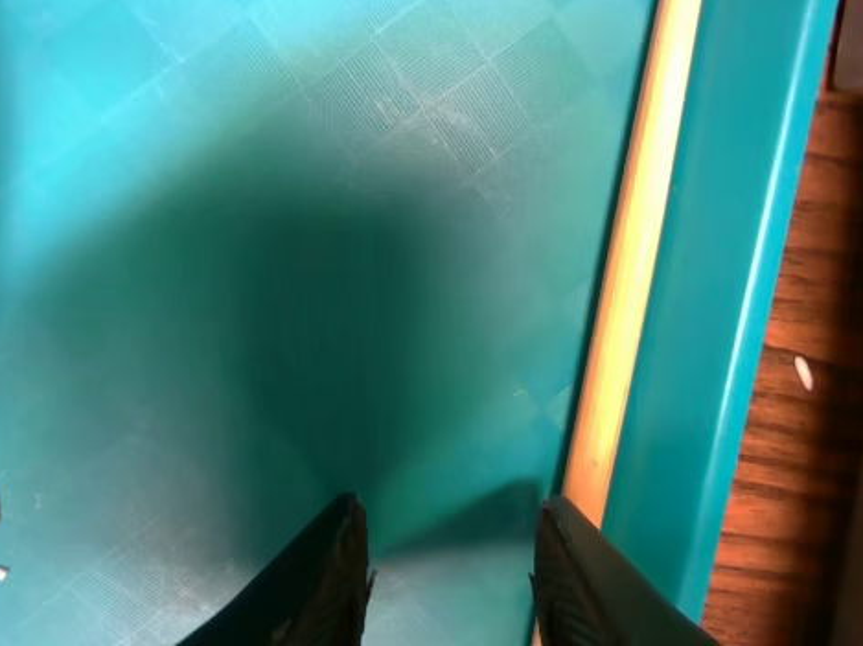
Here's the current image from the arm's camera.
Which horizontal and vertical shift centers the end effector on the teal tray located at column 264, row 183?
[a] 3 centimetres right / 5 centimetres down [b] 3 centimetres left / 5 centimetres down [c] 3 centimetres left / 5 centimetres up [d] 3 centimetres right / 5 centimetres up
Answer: c
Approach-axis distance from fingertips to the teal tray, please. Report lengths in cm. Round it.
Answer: 2 centimetres
